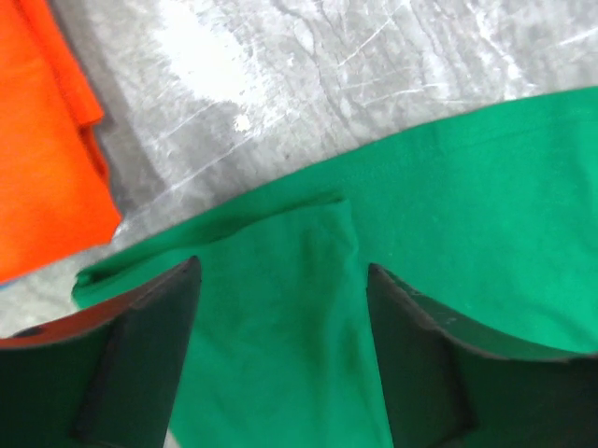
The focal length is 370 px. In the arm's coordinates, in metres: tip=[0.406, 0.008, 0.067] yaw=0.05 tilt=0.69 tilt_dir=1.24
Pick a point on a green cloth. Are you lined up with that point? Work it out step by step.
Green cloth: at (474, 204)
Spot straight below the gripper: (260, 238)
Gap right in the picture ≈ 0.131 m
Gap up in the picture ≈ 0.013 m
Picture right, in the arm's axes = (cos(yaw), sin(yaw)) = (cos(0.05), sin(0.05)) = (0.999, 0.050)
Picture up, in the arm's axes = (-sin(yaw), cos(yaw)) = (-0.050, 0.999)
Move = gap right × picture right + gap up × picture up = 0.131 × (0.999, 0.050) + 0.013 × (-0.050, 0.999) = (0.130, 0.020) m
Target = tip + move = (0.406, 0.008) + (0.130, 0.020) = (0.536, 0.028) m
Distance to move = √(0.130² + 0.020²) = 0.132 m
Lined up (within 0.02 m)? 0.132 ≥ 0.02, so no
